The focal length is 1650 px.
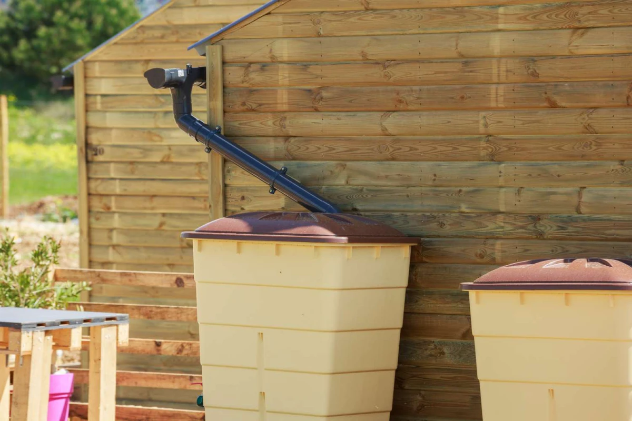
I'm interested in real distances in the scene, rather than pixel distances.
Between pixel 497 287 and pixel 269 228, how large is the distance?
1.46 meters

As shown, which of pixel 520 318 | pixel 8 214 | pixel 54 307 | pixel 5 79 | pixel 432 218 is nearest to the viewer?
pixel 520 318

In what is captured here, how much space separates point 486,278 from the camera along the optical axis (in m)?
8.21

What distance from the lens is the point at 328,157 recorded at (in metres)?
10.3

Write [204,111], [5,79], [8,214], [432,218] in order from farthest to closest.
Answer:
[5,79]
[8,214]
[204,111]
[432,218]

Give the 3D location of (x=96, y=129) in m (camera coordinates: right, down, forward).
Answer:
(-2.12, -0.79, 15.95)

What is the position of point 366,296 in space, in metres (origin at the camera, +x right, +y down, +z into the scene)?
(0.28, 0.47, 9.05)

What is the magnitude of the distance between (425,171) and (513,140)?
609 mm

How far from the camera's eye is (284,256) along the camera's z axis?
8906mm

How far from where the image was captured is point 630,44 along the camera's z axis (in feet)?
30.2

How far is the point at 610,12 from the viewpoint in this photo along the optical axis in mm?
9242

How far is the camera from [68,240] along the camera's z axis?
2584cm

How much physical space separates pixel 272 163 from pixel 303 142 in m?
0.27

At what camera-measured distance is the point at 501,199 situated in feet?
31.7

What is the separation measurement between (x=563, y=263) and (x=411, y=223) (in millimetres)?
2054

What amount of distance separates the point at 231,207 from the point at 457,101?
180 cm

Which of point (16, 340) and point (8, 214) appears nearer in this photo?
point (16, 340)

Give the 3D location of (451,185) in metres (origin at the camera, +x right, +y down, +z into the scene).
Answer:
(0.81, -0.15, 9.86)

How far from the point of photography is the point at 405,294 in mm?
10016

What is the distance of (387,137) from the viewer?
10062mm

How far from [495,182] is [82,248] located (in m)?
7.21

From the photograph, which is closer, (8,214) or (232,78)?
(232,78)

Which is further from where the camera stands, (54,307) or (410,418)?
(54,307)
